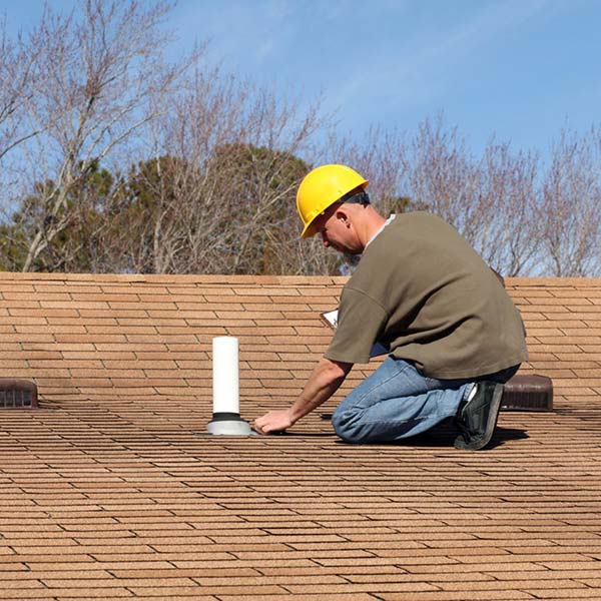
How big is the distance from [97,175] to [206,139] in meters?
3.21

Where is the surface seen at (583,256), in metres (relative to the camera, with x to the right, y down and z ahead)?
(7.95, -1.22, 31.58)

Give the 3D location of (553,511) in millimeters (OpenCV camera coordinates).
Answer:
(827, 690, 3678)

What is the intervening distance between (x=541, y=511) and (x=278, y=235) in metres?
26.6

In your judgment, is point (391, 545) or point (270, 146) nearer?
point (391, 545)

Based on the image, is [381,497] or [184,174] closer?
[381,497]

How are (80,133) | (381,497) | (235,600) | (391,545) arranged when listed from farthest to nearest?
(80,133)
(381,497)
(391,545)
(235,600)

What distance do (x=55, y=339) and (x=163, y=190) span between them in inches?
859

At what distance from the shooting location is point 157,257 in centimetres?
2933

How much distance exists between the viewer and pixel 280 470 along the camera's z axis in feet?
14.0

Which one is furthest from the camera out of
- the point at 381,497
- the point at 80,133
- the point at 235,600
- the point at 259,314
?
the point at 80,133

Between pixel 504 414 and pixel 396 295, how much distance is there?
1976 millimetres

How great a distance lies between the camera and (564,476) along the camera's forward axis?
440cm

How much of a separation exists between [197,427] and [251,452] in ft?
3.17

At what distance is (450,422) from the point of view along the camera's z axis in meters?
5.27

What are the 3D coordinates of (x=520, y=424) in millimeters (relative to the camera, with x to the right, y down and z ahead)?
(1168, 657, 5973)

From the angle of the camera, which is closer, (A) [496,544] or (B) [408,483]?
(A) [496,544]

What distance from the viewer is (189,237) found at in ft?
95.9

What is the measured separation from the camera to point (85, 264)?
28.9 m

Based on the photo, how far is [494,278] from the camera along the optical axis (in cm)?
493

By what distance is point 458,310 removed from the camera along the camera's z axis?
15.7 ft

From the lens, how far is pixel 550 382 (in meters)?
6.58

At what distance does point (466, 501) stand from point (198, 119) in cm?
2644
